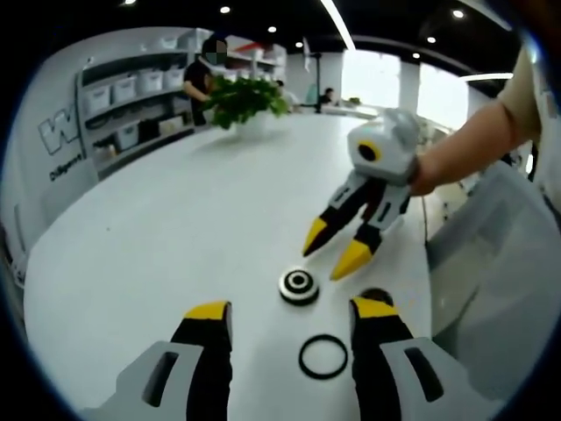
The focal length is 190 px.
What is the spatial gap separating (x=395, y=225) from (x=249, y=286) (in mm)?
174

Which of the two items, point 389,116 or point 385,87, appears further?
point 385,87

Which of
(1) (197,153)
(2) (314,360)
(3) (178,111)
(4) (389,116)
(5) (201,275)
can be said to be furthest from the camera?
(3) (178,111)

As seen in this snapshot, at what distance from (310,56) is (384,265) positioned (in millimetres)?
2108

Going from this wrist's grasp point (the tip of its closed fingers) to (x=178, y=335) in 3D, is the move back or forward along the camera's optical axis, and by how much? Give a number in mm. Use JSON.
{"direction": "back", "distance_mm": 52}

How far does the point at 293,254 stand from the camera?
0.238 meters

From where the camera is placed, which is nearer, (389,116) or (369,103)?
(389,116)

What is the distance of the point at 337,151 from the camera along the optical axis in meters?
0.591

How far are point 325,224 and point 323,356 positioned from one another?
14.5 centimetres

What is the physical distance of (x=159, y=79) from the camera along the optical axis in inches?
49.24

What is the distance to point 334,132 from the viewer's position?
2.895ft

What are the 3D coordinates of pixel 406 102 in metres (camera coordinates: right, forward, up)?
(3.179, 3.526, 3.000)

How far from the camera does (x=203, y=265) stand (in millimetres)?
223

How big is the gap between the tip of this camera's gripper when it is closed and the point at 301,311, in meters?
0.072

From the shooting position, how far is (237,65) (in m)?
2.467

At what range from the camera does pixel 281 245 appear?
25.3 cm

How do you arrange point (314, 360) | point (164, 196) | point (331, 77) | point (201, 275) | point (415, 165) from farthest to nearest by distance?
1. point (331, 77)
2. point (164, 196)
3. point (201, 275)
4. point (415, 165)
5. point (314, 360)

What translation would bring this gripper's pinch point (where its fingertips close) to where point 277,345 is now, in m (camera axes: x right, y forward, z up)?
(-0.012, 0.029, -0.064)

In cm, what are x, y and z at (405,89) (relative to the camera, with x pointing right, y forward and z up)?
(314.2, 333.8, 333.6)

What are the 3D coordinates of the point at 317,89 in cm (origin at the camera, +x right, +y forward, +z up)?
(33.3, 166.3, 134.6)

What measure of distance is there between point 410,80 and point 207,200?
5669 millimetres

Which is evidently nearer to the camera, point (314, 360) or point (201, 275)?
point (314, 360)

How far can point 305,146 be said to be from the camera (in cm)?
64.3

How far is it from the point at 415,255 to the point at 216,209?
34.3 cm

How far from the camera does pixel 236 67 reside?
2475 mm

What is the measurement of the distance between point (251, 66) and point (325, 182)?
357.6 centimetres

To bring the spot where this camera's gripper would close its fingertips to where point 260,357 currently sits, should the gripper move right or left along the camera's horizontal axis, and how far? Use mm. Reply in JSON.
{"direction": "left", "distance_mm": 27}
